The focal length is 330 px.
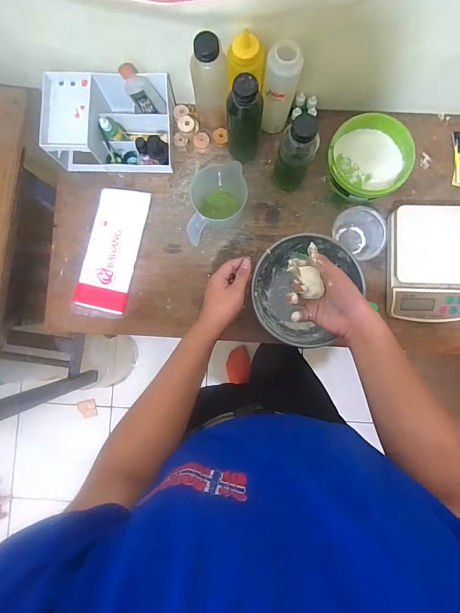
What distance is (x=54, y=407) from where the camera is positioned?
147.6 cm

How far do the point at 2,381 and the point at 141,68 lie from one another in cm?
120.1

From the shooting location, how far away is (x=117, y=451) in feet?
1.32

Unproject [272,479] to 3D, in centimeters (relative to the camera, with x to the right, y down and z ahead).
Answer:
(3.8, 15.7, 30.2)

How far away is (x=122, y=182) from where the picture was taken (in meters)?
0.70

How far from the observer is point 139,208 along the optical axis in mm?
688

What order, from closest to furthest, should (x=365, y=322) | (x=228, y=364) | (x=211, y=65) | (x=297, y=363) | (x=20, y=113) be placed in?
(x=365, y=322) → (x=211, y=65) → (x=20, y=113) → (x=297, y=363) → (x=228, y=364)

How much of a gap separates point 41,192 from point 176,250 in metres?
0.39

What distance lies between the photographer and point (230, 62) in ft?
1.78

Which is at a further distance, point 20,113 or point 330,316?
point 20,113

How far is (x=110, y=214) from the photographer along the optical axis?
684 mm

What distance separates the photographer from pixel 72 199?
2.309ft

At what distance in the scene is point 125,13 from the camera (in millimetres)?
548

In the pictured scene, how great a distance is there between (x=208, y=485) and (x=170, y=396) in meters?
0.18

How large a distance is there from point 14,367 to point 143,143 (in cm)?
109.7

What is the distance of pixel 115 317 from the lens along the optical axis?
684 millimetres

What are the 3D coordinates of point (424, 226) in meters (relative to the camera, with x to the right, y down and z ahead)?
(0.376, -0.155, 0.642)

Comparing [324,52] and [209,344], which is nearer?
[209,344]

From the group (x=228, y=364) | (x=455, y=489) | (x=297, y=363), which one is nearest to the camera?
(x=455, y=489)

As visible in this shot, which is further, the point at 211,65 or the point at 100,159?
the point at 100,159

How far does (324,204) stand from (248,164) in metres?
0.18

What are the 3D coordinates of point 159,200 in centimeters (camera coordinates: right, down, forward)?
(-14.7, -22.1, 69.5)

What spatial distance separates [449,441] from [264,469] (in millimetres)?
243
